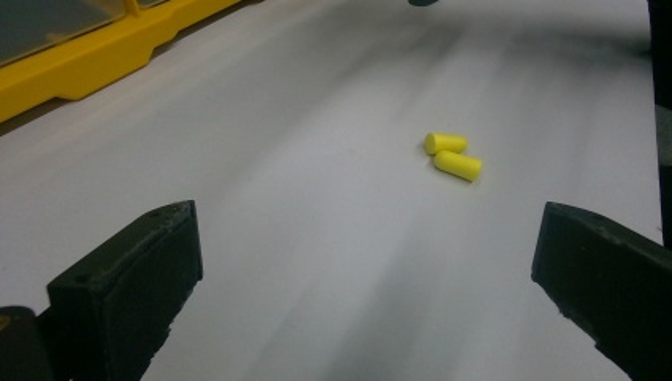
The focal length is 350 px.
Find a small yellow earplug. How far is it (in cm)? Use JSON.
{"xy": [463, 165], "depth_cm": 18.9}
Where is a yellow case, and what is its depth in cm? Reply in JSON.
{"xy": [78, 67], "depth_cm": 18.8}
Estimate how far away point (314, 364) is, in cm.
12.9
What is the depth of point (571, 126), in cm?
24.2
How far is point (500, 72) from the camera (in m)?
0.274
